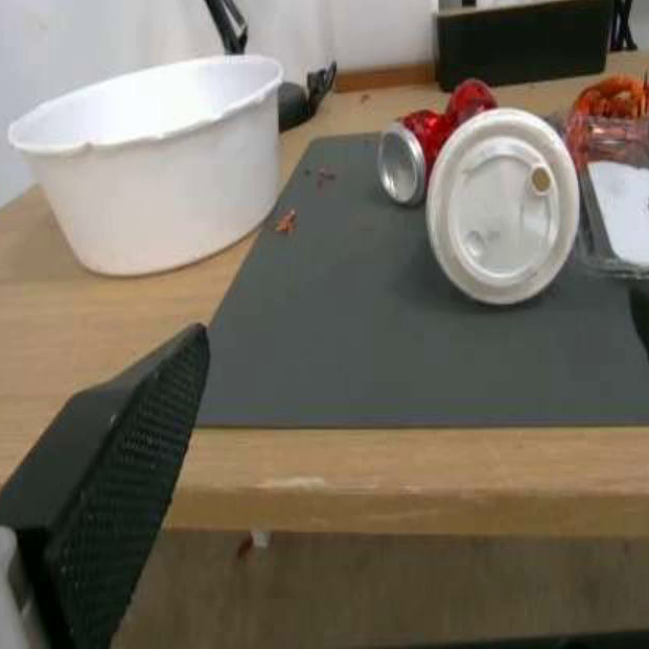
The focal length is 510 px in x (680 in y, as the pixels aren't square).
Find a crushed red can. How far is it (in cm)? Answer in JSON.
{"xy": [411, 145], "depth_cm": 42.1}
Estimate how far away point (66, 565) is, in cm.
6.9
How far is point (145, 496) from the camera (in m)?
0.090
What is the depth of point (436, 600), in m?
1.024
